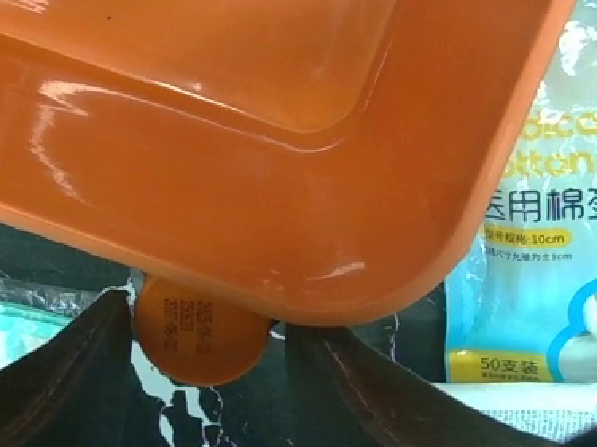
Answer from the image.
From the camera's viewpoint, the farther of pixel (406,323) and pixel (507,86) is pixel (406,323).
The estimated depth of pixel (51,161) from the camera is 13.1 centimeters.
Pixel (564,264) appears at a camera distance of 22.0 centimeters.
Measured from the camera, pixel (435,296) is 24.6 centimeters away.
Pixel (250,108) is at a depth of 22.3 centimeters.
